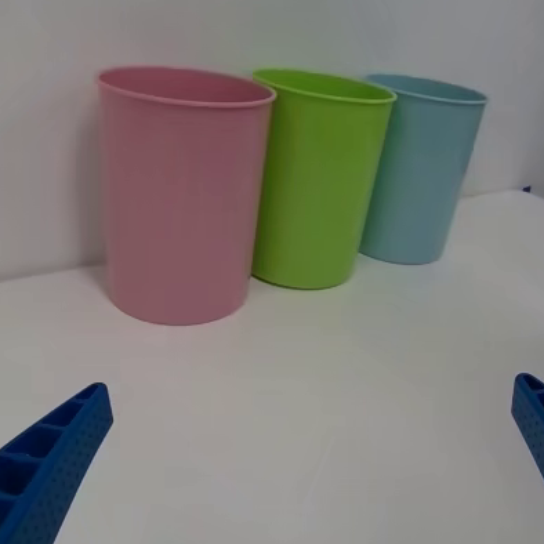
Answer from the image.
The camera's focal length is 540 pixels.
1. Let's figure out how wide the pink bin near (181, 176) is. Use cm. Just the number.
13.4
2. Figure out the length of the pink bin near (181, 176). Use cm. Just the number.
25.3
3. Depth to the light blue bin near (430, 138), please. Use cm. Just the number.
61.5
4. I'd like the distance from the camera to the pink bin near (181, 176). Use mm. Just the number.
444
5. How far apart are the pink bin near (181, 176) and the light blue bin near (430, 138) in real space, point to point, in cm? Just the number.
30.0
